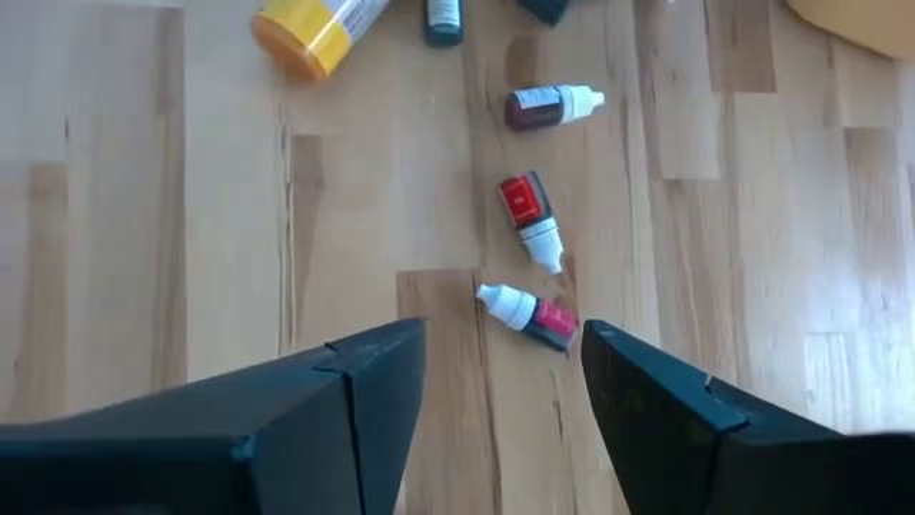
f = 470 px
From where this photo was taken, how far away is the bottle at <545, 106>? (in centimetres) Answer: 21.6 cm
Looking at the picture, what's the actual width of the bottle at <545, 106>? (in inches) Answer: 0.7 in
